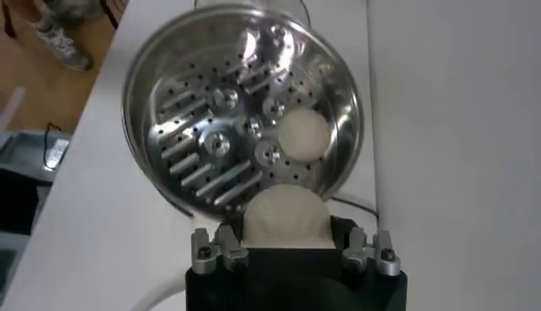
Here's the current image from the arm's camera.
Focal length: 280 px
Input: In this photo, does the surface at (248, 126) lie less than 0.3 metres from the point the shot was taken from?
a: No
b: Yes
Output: a
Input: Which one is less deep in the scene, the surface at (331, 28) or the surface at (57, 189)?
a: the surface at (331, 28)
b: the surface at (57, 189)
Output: b
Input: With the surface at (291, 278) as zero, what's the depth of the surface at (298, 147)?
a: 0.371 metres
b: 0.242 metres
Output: b
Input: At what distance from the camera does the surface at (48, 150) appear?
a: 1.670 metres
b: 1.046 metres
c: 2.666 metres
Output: b
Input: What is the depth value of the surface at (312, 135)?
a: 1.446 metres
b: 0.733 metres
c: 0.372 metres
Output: c
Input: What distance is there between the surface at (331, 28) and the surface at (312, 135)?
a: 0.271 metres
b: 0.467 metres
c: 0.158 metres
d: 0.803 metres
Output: b
